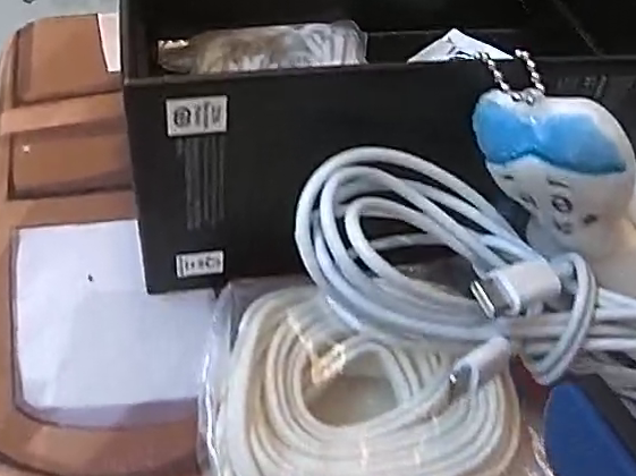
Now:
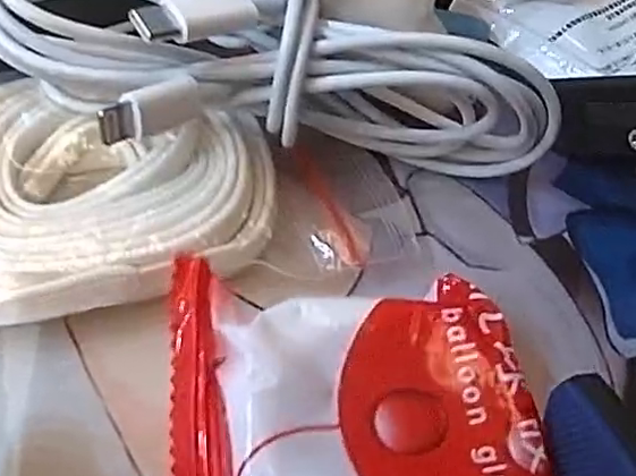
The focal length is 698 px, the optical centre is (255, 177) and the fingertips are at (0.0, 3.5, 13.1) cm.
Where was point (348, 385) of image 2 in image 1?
out of view
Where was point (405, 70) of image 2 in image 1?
out of view
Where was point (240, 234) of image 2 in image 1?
[496, 463]
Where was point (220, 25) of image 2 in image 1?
[536, 298]
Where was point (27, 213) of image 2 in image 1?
[322, 434]
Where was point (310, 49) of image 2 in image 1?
[592, 317]
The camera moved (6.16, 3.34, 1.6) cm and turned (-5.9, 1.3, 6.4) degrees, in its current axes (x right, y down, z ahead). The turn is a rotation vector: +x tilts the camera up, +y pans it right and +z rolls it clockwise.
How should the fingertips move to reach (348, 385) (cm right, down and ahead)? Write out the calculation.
Same point in image 1: out of view, so can't triangulate
Depth ~ 10.6 cm
Right of the camera ~ 1.5 cm
Down from the camera ~ 3.3 cm
From the fingertips = (right, down, depth) - fingertips = (1.5, 3.3, 10.6) - (0.0, 3.5, 13.1) = (1.5, -0.2, -2.5) cm
Would closing now pinch that exact spot? yes
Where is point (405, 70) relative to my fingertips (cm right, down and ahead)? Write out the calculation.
Same point in image 1: out of view, so can't triangulate
Depth ~ 13.1 cm
Right of the camera = (x - centre x) * depth / focal length = (405 - 255) * 13.1 / 698 = 2.8 cm
Down from the camera = (y - centre y) * depth / focal length = (70 - 177) * 13.1 / 698 = -2.0 cm
From the fingertips = (right, down, depth) - fingertips = (2.8, -2.0, 13.1) - (0.0, 3.5, 13.1) = (2.8, -5.5, 0.0) cm
Would closing now pinch that exact spot? no
